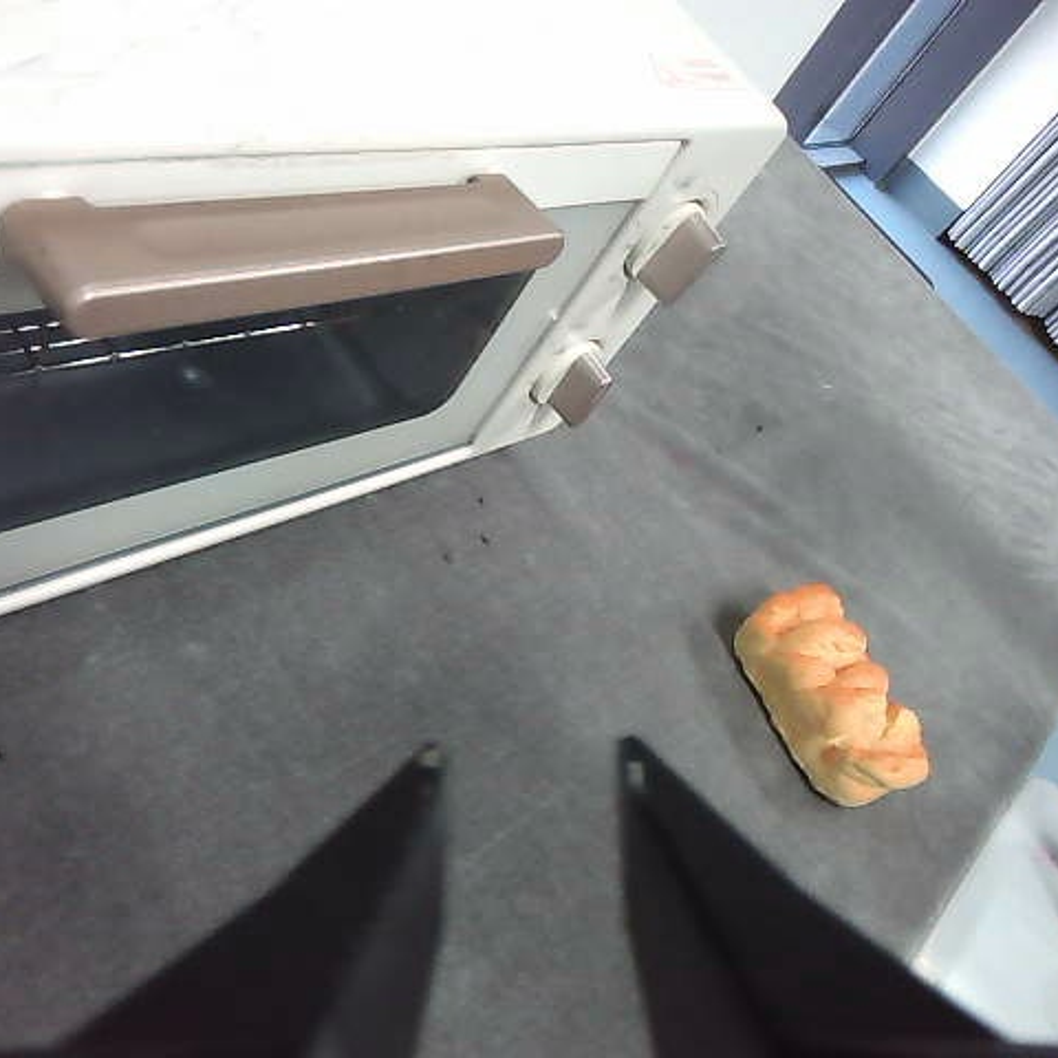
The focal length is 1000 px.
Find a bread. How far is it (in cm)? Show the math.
Pixel: (858, 743)
Edges: (770, 600), (887, 789)
Apparent size = √((887 - 770)² + (789 - 600)²) = 222 px
Actual size ≈ 10.1 cm
Depth = focal length · actual size / apparent size = 1000 · 10.1 / 222 = 45.5 cm
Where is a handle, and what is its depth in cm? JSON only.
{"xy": [117, 270], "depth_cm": 18.7}
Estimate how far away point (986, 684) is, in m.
0.594
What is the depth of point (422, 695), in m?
0.393
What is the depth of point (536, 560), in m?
0.467
